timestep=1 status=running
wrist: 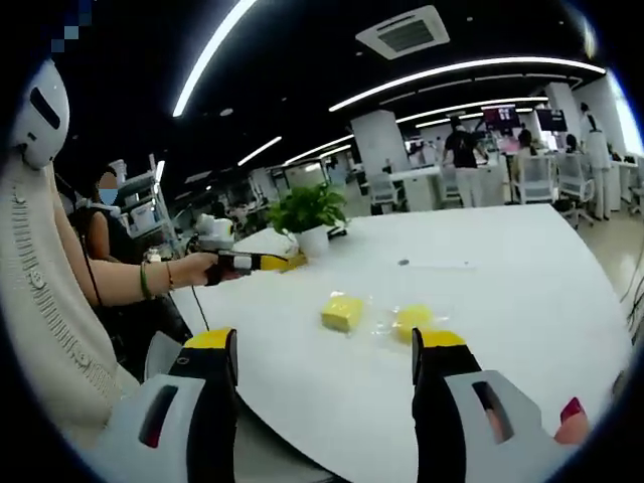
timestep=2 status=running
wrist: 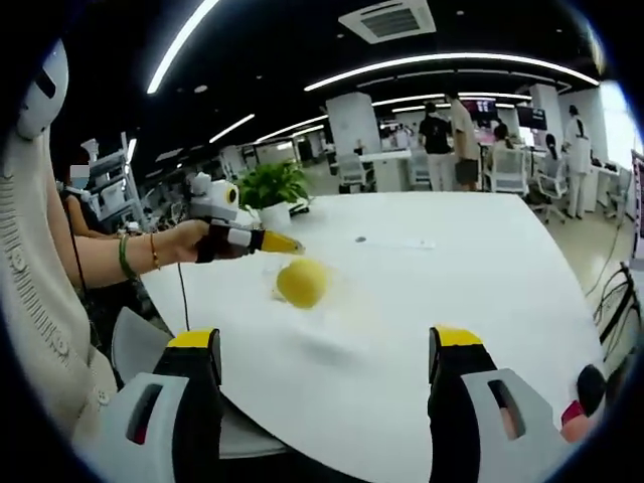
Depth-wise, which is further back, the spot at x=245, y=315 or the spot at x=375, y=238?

spot at x=375, y=238

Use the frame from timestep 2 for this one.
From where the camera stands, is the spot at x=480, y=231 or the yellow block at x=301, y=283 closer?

yellow block at x=301, y=283

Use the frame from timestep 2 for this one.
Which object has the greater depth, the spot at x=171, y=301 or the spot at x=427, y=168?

spot at x=427, y=168

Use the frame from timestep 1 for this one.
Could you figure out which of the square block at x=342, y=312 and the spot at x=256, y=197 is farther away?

spot at x=256, y=197

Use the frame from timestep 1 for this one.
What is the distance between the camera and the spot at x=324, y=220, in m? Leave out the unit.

0.90

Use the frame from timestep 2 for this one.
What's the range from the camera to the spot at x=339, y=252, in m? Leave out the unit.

0.68

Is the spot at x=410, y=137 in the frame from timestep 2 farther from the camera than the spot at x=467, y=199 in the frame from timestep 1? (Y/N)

Y

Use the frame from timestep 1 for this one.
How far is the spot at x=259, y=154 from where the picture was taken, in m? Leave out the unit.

5.50

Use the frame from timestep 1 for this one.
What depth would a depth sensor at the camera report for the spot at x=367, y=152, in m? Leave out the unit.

5.65

